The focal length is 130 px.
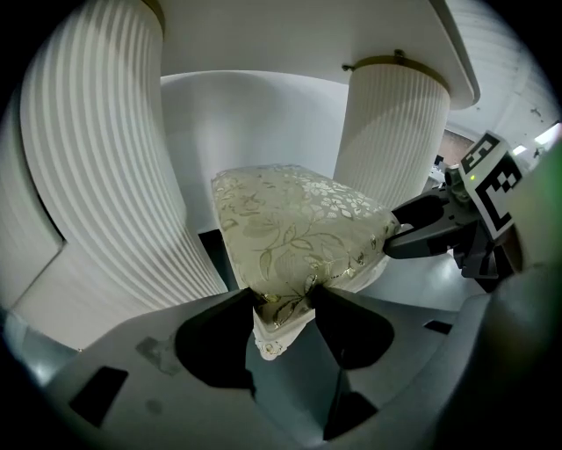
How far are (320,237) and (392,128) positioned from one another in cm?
34.9

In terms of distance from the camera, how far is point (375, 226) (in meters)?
0.128

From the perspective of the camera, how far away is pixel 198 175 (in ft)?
1.480

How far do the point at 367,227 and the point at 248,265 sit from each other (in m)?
0.120

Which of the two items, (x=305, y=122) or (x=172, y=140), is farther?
(x=305, y=122)

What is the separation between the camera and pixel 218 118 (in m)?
0.345

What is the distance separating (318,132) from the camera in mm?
504

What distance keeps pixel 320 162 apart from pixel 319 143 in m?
0.094

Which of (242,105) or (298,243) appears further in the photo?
(242,105)

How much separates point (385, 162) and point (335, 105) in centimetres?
39.2

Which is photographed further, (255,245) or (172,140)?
(172,140)

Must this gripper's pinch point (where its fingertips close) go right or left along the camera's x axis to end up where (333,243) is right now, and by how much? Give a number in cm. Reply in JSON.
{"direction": "right", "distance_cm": 3.5}

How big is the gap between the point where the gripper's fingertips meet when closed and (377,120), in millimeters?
377

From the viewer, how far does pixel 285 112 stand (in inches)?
16.30

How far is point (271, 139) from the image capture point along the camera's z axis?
0.472m

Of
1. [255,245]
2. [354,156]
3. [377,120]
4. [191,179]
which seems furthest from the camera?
[191,179]

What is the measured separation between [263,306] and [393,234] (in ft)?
0.599

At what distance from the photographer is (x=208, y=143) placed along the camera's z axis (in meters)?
0.391

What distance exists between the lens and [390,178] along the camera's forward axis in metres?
0.299

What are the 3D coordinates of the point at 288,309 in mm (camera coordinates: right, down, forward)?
(4, 62, 85)

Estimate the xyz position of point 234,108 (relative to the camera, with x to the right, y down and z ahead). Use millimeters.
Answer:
(-164, -386, 346)

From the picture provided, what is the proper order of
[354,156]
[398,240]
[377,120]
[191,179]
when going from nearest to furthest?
1. [398,240]
2. [377,120]
3. [354,156]
4. [191,179]

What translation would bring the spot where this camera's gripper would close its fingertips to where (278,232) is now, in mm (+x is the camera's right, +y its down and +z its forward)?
(-12, -46, 2)

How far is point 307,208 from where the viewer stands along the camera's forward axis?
0.131 m

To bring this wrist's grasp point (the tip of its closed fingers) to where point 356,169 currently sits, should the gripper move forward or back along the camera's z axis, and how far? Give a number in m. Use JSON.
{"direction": "forward", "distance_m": 0.206}

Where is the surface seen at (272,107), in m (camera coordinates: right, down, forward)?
(-0.038, -0.418, 0.386)
